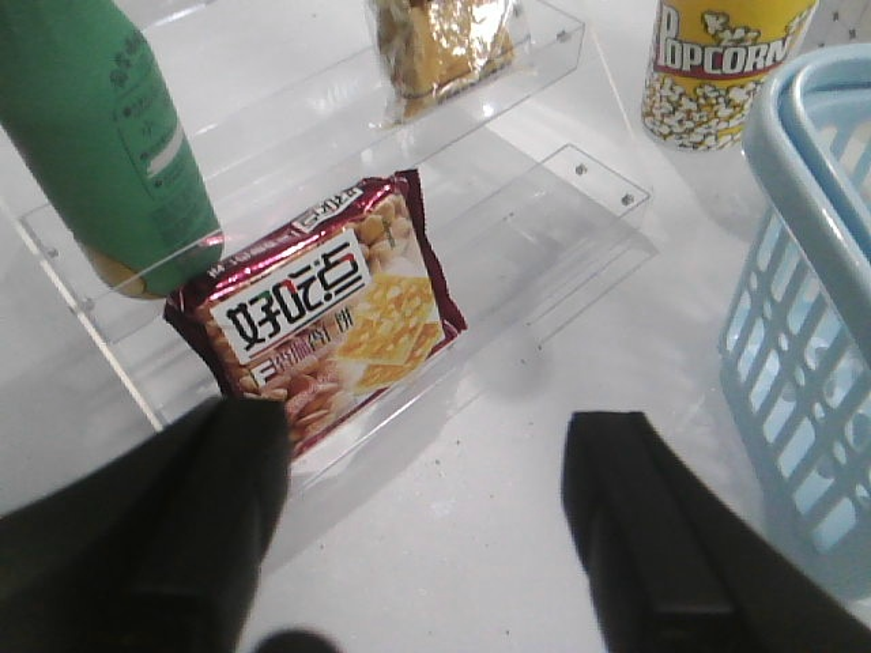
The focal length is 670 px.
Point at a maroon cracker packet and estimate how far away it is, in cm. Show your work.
Position in the image: (319, 316)
Edges: (220, 385), (426, 241)
Size in the image = √((426 − 220)² + (385 − 241)²) = 251 px
Physical size ≈ 13.3 cm
Distance from the camera = focal length × physical size ÷ size in the image = 670 × 13.3 ÷ 251 = 35.5 cm
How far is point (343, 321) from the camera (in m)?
0.351
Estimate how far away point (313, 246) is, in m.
0.326
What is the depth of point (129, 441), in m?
0.402
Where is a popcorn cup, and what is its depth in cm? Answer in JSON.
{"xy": [715, 51], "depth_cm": 47.0}
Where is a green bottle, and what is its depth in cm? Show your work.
Position in the image: (89, 116)
Edges: (30, 169), (175, 109)
Size in the image = √((175 − 30)² + (169 − 109)²) = 157 px
Physical size ≈ 6.3 cm
Distance from the camera = focal length × physical size ÷ size in the image = 670 × 6.3 ÷ 157 = 26.9 cm
